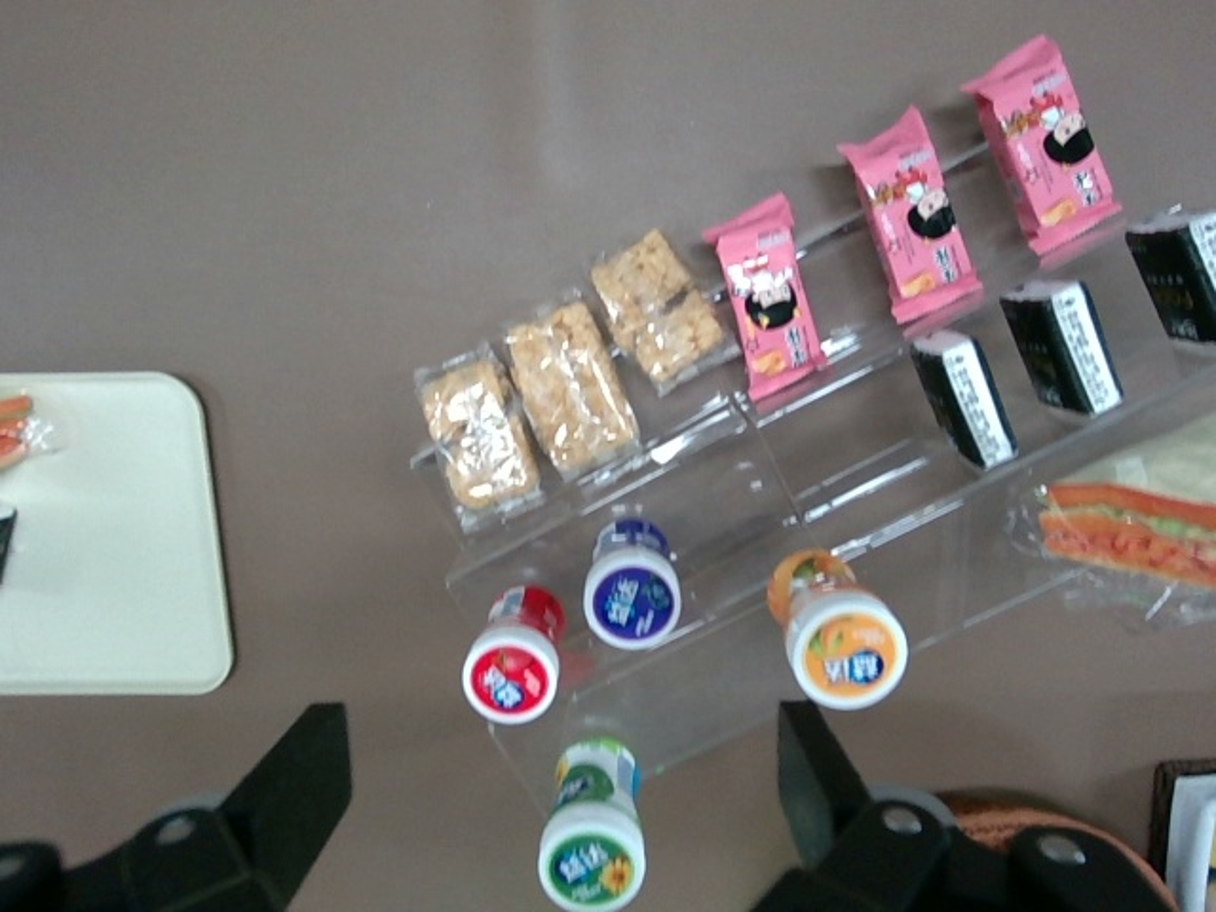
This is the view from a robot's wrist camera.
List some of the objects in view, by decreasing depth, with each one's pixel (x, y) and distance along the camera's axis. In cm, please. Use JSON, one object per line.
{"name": "white tray", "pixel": [113, 582], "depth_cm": 59.5}
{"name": "clear acrylic display rack", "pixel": [852, 460], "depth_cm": 56.1}
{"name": "pink snack packet", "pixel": [779, 339], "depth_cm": 48.3}
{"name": "pink snack packet", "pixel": [899, 177], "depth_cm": 46.4}
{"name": "pink snack packet", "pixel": [1030, 114], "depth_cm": 45.3}
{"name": "red and white bottle", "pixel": [512, 671], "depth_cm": 41.9}
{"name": "wrapped sandwich", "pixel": [1148, 506], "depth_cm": 35.4}
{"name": "orange and white bottle", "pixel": [846, 650], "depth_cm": 34.5}

